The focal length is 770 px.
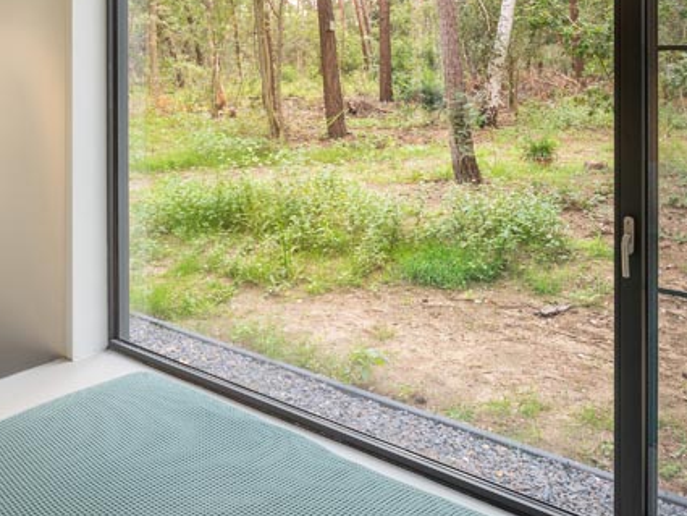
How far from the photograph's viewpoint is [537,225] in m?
3.63

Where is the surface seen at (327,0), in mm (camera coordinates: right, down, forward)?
(-85, -1376, 4027)

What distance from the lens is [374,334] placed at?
13.3ft

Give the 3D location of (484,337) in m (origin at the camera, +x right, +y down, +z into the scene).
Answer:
(0.66, 0.37, 3.83)

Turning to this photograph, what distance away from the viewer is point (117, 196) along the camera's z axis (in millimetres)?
4110

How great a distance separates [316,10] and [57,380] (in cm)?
235

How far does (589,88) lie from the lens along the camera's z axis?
11.0 ft

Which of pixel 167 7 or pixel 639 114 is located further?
pixel 167 7

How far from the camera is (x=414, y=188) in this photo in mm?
3940

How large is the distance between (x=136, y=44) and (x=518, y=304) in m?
2.42

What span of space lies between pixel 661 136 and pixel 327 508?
1.51 m

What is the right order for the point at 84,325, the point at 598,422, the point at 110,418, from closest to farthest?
1. the point at 110,418
2. the point at 598,422
3. the point at 84,325

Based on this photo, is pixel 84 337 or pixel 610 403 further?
pixel 84 337

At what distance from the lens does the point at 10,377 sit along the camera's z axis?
151 inches

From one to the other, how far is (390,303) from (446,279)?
331 millimetres

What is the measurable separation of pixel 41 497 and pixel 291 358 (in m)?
2.44

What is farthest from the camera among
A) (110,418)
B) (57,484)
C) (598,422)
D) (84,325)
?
(84,325)

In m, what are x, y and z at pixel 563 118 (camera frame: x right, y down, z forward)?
(0.96, -0.62, 3.46)

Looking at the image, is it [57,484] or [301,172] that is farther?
[301,172]

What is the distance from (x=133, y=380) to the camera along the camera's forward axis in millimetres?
2521

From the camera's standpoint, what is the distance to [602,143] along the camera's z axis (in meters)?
3.40

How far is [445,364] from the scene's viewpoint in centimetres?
388

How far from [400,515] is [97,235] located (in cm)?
277
